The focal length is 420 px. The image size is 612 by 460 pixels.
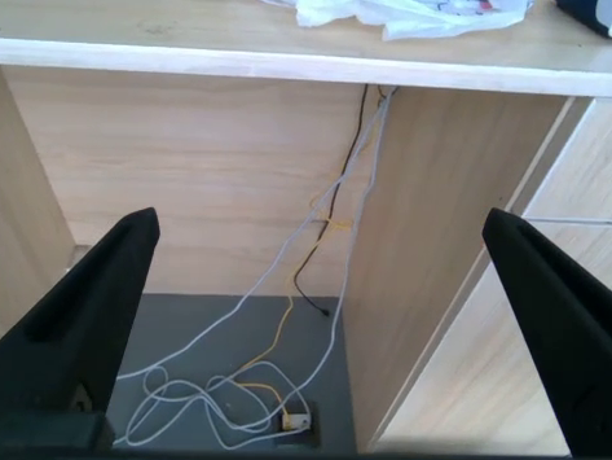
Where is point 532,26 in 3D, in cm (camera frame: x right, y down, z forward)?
(18.1, -16.3, 34.7)

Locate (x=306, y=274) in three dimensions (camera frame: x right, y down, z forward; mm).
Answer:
(-1, 130, 1230)

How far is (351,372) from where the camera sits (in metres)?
1.12

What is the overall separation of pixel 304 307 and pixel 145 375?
47.6 cm

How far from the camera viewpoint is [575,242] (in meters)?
0.46

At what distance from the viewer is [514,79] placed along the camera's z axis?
305 millimetres

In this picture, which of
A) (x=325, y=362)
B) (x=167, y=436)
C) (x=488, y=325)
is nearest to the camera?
(x=488, y=325)

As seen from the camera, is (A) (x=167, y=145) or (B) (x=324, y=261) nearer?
(A) (x=167, y=145)

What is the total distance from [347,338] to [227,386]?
35.2 cm

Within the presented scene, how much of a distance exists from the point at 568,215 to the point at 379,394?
571mm

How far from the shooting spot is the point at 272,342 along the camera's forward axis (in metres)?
1.19

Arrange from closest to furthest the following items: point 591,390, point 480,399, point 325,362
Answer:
1. point 591,390
2. point 480,399
3. point 325,362

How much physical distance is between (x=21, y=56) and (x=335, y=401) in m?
1.04

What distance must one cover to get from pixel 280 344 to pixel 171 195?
50.7 centimetres

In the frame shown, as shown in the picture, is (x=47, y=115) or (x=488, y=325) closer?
(x=488, y=325)

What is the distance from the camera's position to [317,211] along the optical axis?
1068mm

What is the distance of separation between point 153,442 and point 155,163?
2.224 feet

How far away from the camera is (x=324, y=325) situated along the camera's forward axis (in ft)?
4.04

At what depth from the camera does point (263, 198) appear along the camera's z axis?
103.6 centimetres

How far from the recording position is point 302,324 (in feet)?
4.03

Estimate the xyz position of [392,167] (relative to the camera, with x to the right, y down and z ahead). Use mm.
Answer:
(165, -117, 817)

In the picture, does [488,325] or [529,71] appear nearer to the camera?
[529,71]

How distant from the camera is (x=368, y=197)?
0.99 meters
